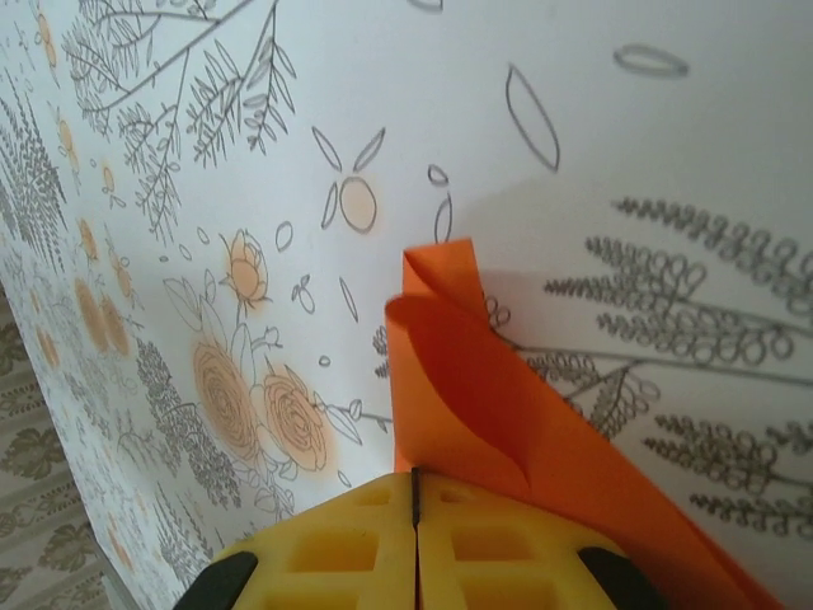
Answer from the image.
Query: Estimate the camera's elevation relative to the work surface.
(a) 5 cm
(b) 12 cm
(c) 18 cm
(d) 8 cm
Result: a
